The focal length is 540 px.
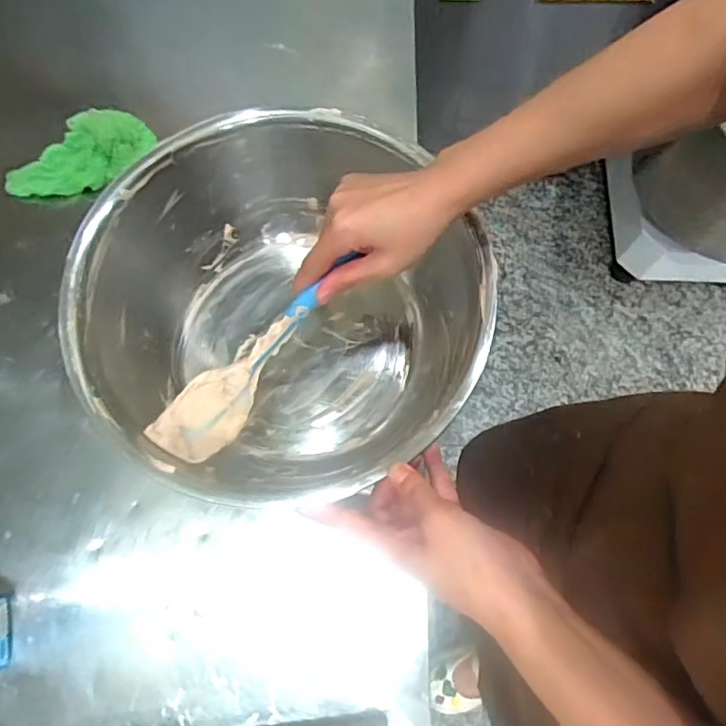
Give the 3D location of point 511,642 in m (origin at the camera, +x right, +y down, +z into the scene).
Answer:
(0.082, 0.154, 0.300)

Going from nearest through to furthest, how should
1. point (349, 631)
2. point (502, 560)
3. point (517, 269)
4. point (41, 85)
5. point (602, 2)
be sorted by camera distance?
point (502, 560) → point (349, 631) → point (602, 2) → point (41, 85) → point (517, 269)

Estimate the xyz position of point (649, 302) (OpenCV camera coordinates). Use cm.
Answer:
(75.4, -15.9, 143.5)

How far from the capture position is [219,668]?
476 mm

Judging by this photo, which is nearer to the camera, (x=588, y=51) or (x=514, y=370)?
(x=588, y=51)

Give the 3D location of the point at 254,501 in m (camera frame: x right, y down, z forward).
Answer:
(-0.077, 0.098, 0.388)

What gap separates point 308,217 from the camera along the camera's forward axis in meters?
0.580

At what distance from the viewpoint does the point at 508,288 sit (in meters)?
1.444

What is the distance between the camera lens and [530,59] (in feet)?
3.579

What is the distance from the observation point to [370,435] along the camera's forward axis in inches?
20.65

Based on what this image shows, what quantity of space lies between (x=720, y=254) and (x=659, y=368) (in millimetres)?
328

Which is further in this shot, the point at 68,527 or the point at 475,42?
the point at 475,42

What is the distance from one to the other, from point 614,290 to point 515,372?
359 mm

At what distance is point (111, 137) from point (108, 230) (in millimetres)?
198

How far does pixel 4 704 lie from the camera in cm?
46.6

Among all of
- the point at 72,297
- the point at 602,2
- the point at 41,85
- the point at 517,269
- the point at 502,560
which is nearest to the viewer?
the point at 502,560

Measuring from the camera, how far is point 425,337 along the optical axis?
0.538 m

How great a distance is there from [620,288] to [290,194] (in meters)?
1.162

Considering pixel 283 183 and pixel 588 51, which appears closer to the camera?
pixel 283 183

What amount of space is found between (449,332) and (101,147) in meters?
0.426

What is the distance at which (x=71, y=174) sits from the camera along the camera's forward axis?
608 millimetres

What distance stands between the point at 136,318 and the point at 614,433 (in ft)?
1.397

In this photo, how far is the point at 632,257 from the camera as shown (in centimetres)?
130.1
